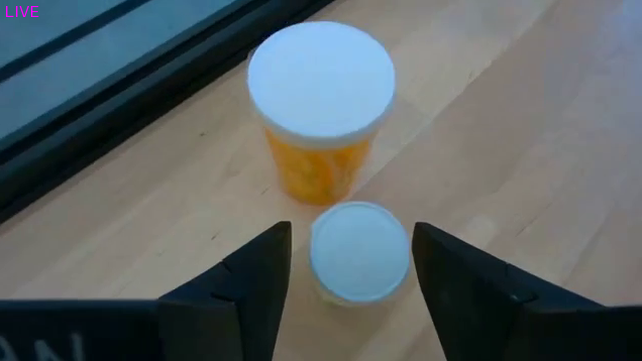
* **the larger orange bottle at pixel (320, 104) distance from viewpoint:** 3.8in
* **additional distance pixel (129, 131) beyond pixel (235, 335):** 4.2in
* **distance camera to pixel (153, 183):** 6.1in
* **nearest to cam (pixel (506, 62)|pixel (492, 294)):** pixel (492, 294)
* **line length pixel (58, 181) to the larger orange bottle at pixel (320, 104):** 5.3in
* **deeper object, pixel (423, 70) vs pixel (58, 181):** pixel (423, 70)
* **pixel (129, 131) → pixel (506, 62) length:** 8.5in
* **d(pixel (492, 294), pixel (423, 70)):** 6.2in
